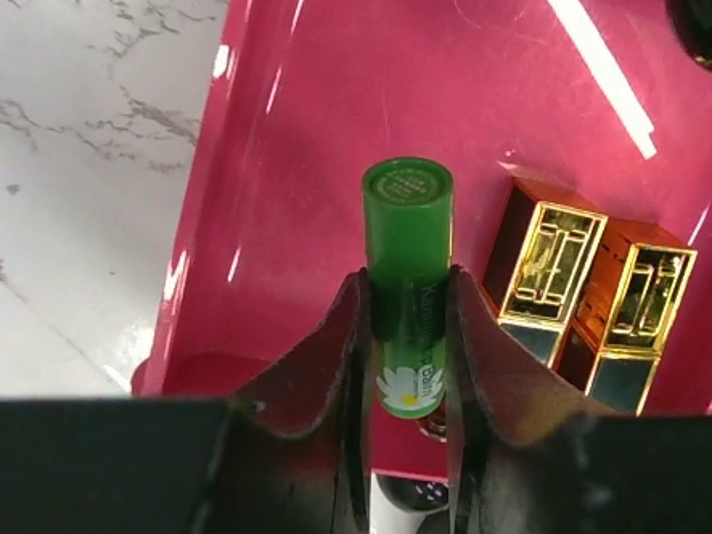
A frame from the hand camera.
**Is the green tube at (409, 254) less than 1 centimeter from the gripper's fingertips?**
no

